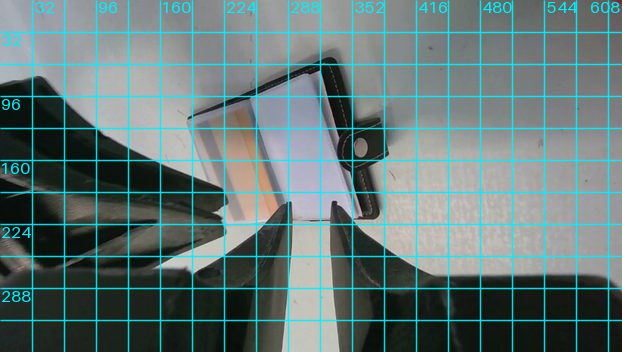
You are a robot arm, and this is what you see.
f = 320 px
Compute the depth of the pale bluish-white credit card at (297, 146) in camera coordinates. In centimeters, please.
Approximately 20.9 cm.
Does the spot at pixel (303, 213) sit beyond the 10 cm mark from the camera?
Yes.
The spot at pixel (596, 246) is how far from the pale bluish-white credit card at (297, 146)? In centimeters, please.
Approximately 16.5 cm.
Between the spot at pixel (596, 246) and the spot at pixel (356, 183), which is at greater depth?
The spot at pixel (356, 183).
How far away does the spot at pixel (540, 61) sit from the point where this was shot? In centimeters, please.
Approximately 13.4 cm.
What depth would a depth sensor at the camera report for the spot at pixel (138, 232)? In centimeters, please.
Approximately 16.0 cm.
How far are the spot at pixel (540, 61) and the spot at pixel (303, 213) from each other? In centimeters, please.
Approximately 16.2 cm.
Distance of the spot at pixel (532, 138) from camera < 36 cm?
Yes.
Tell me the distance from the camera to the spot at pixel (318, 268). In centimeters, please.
Approximately 26.0 cm.
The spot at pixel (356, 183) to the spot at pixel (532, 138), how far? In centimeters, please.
Approximately 9.5 cm.
